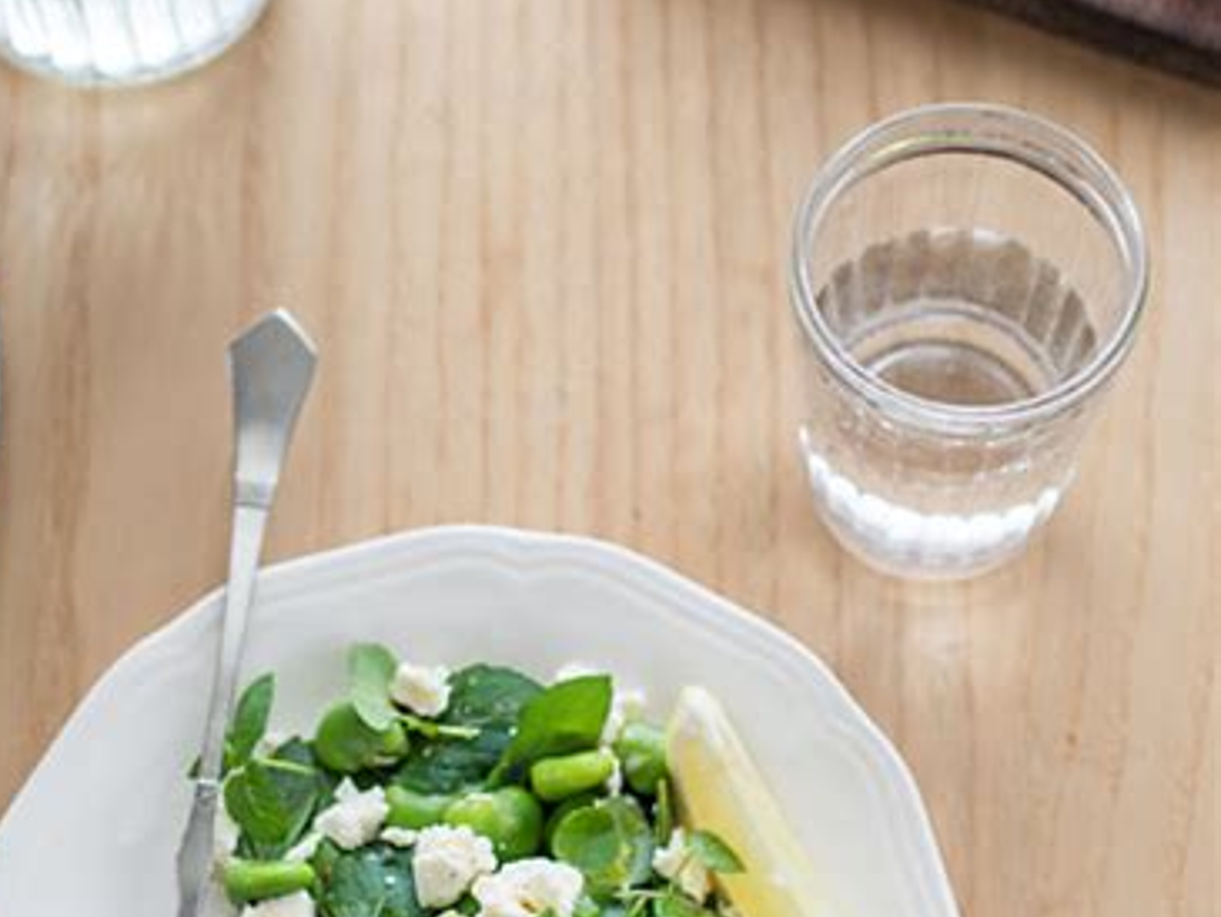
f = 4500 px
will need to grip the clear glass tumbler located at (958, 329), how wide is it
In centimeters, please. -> Just about 7.3 cm.
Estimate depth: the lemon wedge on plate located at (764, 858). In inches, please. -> Maybe 36.7 in.
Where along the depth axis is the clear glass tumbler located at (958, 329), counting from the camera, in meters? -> Roughly 1.008 m.
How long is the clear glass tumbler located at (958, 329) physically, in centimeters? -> I'd say 10.3 cm.
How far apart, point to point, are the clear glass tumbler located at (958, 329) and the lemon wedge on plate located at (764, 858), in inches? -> They're about 5.6 in apart.
